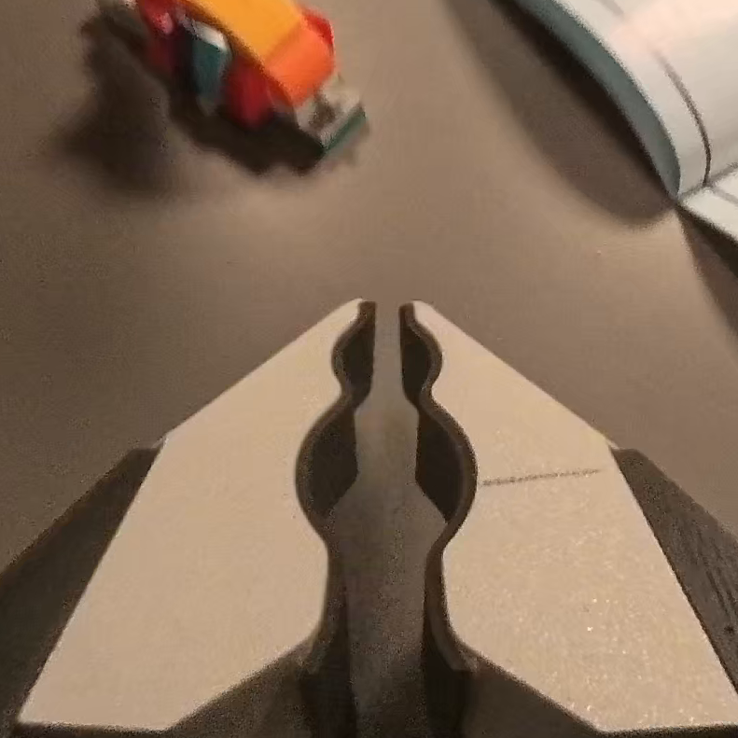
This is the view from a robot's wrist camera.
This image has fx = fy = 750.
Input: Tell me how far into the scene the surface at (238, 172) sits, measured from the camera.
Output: 19.0 cm
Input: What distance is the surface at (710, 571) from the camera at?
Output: 7.7 cm
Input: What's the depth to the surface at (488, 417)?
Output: 10.2 cm
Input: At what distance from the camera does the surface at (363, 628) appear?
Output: 14.9 cm
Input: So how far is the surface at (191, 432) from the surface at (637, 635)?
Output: 6.0 cm
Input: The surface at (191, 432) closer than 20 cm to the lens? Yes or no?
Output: Yes
